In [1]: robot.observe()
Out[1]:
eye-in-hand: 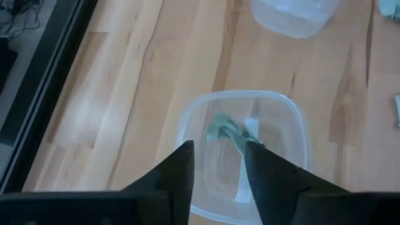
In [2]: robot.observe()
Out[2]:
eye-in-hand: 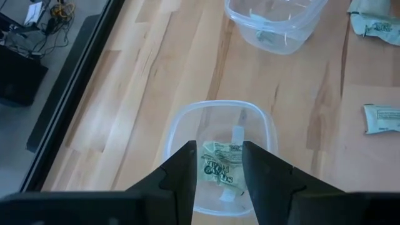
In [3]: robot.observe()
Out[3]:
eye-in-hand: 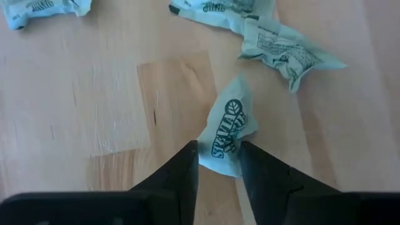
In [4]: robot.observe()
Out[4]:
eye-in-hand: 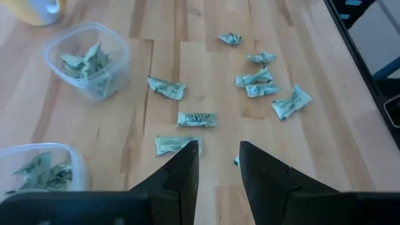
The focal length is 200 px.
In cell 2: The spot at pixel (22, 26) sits 99 inches from the camera.
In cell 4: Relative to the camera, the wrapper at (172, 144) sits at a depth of 10 inches.
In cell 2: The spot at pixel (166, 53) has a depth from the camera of 11 inches.
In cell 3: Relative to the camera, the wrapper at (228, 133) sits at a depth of 4 inches.
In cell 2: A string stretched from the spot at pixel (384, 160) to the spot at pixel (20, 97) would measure 108 inches.
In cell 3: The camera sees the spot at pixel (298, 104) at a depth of 4 inches.
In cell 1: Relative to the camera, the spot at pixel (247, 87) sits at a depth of 8 inches.
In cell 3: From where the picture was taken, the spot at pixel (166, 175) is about 3 inches away.
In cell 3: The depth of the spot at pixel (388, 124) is 4 inches.
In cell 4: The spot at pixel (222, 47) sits 14 inches from the camera.
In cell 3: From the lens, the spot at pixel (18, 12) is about 5 inches away.
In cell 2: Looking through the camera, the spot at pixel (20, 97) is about 80 inches away.
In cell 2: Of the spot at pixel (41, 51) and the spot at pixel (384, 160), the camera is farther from the spot at pixel (41, 51).
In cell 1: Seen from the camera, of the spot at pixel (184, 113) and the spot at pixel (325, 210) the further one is the spot at pixel (184, 113).
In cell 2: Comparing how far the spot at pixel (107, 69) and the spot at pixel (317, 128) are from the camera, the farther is the spot at pixel (107, 69).
